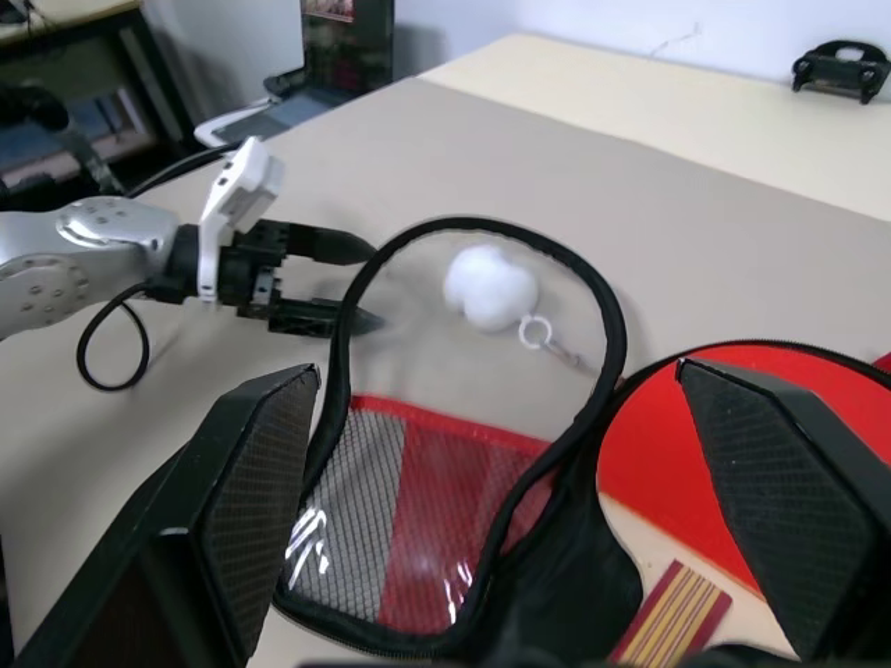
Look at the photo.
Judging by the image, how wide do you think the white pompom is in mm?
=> 61 millimeters
